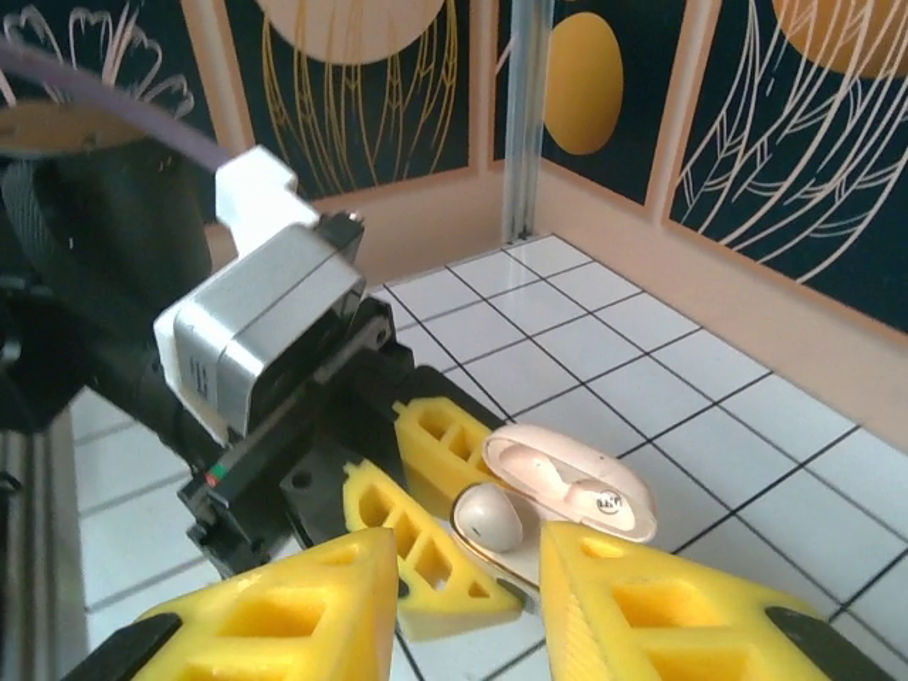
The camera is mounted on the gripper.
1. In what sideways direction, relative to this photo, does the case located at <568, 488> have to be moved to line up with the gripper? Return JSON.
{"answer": "left"}
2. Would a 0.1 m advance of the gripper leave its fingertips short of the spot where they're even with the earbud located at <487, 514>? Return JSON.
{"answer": false}
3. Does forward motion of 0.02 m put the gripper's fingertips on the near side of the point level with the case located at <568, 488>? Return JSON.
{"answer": true}
